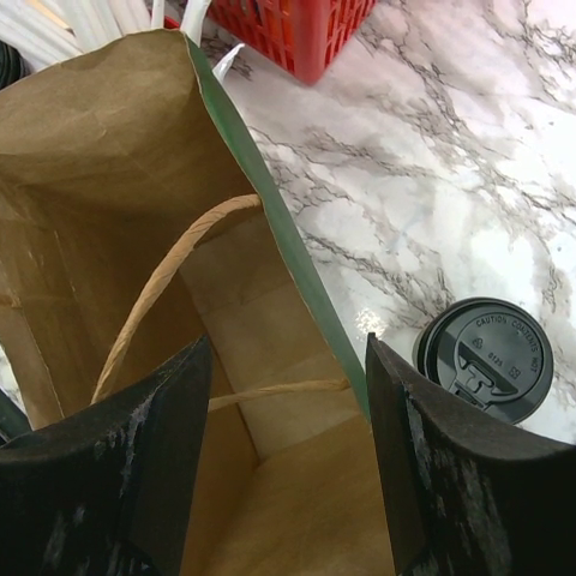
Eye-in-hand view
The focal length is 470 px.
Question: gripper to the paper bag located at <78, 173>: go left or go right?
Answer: Left

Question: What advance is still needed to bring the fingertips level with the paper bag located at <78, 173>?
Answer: 10.3 cm

